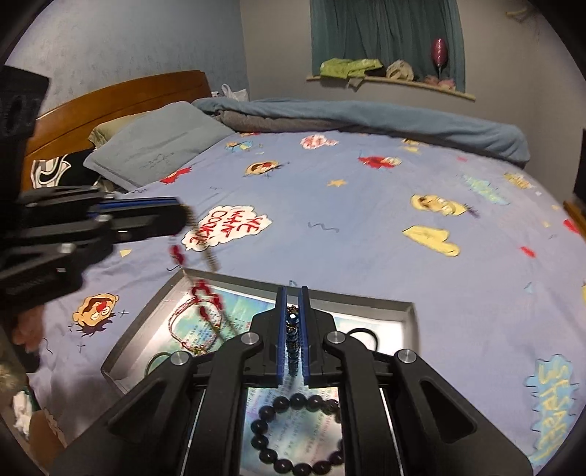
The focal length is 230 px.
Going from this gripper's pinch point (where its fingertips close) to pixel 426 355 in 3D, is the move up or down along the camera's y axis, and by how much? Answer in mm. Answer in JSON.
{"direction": "down", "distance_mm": 78}

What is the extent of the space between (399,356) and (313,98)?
2.309 meters

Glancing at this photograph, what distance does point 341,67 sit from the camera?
155.1 centimetres

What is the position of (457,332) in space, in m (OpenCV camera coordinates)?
(0.185, 0.101, 0.181)

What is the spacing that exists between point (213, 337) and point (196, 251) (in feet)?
0.573

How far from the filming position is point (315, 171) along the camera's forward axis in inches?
22.80

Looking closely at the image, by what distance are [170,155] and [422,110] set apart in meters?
1.126

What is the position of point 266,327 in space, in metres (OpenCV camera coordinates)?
(-0.010, 0.037, 0.090)

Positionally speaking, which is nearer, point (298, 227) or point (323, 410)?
point (323, 410)

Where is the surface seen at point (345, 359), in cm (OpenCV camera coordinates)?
(1.9, 4.1, 6.8)

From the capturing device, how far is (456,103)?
132.0 cm

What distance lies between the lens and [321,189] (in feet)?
1.610

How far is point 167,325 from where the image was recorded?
245 millimetres

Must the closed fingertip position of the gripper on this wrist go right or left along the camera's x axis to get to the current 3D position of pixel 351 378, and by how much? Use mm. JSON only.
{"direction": "right", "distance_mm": 18}

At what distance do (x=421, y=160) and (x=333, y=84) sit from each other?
5.337 feet

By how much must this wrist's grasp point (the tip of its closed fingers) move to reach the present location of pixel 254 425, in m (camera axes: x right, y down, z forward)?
(-0.031, 0.121, 0.013)

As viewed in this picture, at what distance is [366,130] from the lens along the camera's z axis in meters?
0.905

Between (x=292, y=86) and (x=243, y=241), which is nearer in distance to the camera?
(x=243, y=241)

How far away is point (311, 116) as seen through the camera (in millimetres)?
951

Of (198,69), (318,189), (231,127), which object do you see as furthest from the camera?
(198,69)

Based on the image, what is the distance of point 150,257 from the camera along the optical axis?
35.7 centimetres

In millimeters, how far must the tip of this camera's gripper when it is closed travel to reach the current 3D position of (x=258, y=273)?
183

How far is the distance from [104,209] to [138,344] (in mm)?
211

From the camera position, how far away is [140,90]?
919mm

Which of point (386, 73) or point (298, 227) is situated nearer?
point (298, 227)

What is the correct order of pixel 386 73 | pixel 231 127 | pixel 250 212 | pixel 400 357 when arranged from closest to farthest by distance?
1. pixel 400 357
2. pixel 250 212
3. pixel 231 127
4. pixel 386 73

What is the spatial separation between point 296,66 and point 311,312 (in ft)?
7.725
